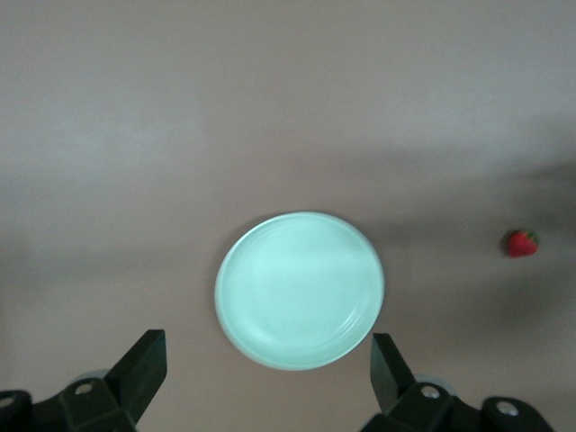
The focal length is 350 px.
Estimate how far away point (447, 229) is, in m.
0.442
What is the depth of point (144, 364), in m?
0.129
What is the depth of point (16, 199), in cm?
39.1
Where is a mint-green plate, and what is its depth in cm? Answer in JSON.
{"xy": [299, 289], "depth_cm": 43.7}
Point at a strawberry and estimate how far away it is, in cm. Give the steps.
Position in the image: (522, 244)
Edges: (522, 229), (522, 256)
Size in the image = 256 − 229 = 27 px
True size ≈ 3.3 cm
Depth = focal length × true size / size in the image = 350 × 3.3 / 27 = 42.8 cm
